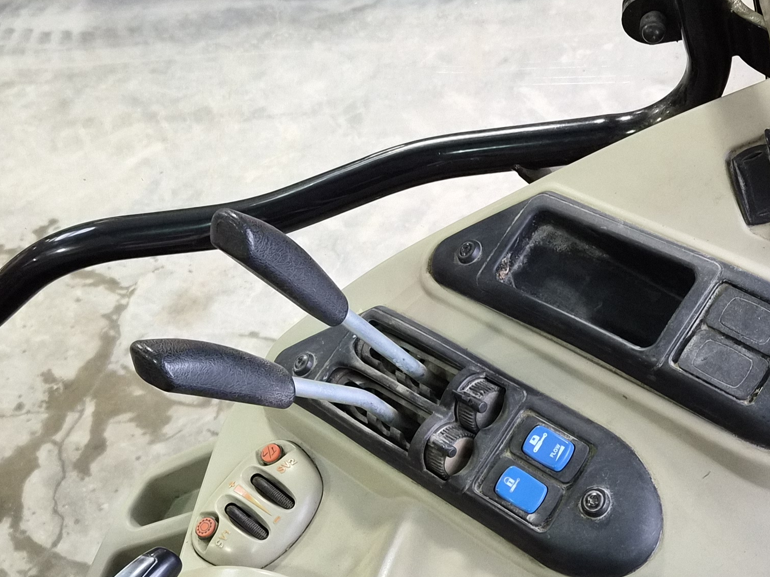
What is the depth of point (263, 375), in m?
0.653
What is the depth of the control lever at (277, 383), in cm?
67.0
